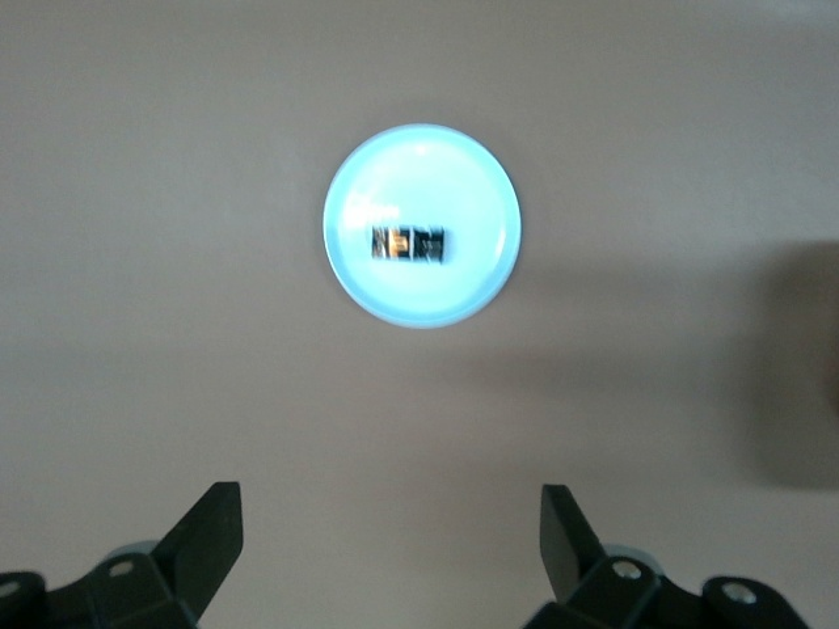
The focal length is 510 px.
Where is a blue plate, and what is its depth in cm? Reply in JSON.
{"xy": [417, 180], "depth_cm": 48.4}
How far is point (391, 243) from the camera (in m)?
0.463
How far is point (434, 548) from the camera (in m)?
0.548
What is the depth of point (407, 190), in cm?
48.7
